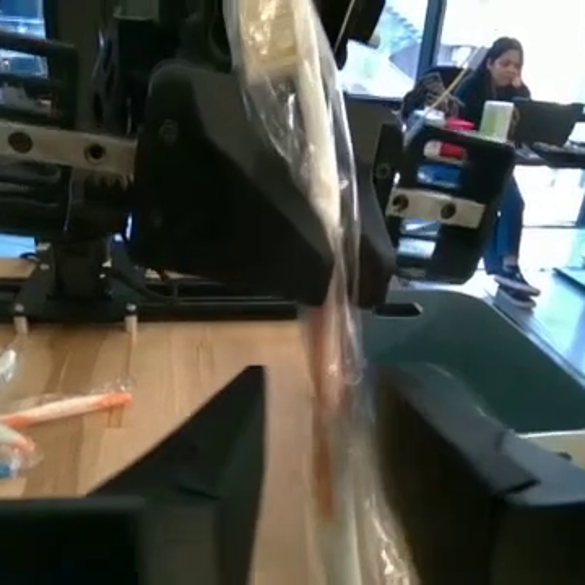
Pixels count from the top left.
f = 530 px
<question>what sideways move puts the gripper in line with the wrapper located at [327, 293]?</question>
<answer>Left: 1 mm</answer>
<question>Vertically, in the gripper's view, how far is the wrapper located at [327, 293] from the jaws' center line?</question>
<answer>Up: 19 mm</answer>
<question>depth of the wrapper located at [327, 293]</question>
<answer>103 mm</answer>
